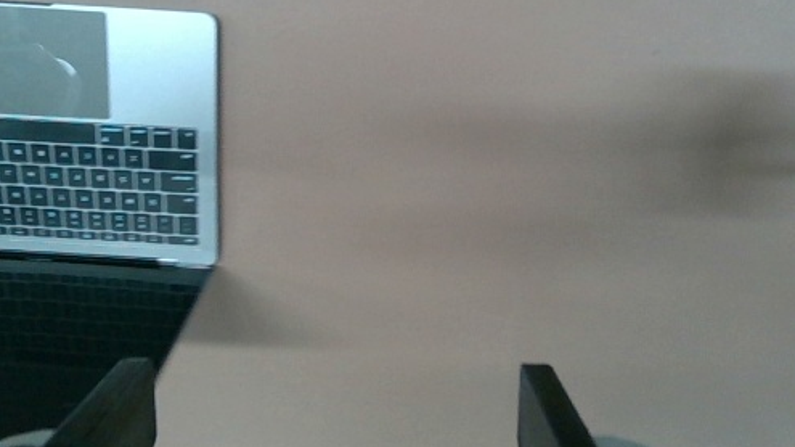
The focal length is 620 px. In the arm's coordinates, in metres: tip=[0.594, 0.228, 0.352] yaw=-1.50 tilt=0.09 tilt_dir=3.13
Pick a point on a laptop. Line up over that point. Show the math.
Laptop: at (37, 131)
Where the gripper would land: (368, 134)
Offset right in the image ≈ -0.267 m
Offset up in the image ≈ 0.008 m
Image right, in the arm's axes = (cos(yaw), sin(yaw)) = (cos(-1.50), sin(-1.50)) = (0.071, -0.997)
Image up, in the arm's axes = (-sin(yaw), cos(yaw)) = (0.997, 0.071)
Move = offset right × image right + offset up × image up = -0.267 × (0.071, -0.997) + 0.008 × (0.997, 0.071) = (-0.011, 0.267) m
Goal = tip + move = (0.594, 0.228) + (-0.011, 0.267) = (0.583, 0.495) m
Length of the move = √((-0.011)² + 0.267²) = 0.267 m
Lined up to begin with (within 0.02 m)? 0.267 ≥ 0.02, so no
